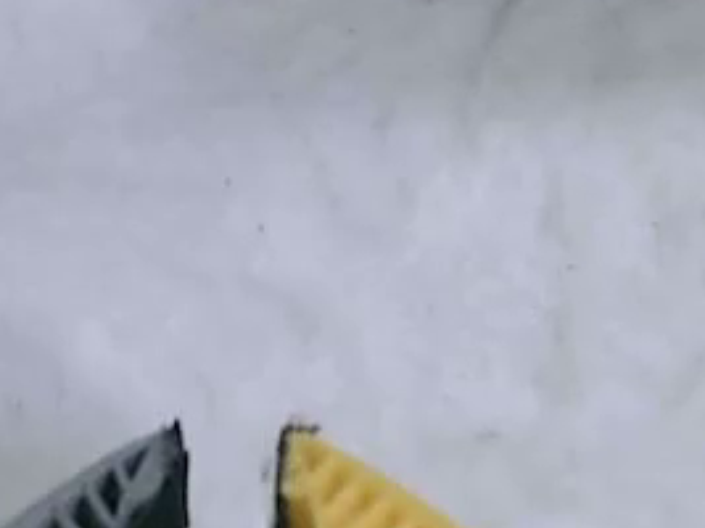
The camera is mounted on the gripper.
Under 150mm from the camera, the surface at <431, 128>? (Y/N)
N
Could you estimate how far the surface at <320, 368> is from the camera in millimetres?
~215mm
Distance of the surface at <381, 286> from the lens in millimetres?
~221mm
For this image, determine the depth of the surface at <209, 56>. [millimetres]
~229mm
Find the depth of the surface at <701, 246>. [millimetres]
~231mm
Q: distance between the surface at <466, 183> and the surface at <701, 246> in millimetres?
~45mm
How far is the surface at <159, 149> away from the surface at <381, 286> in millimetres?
~49mm
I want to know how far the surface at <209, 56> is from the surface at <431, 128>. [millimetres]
~45mm
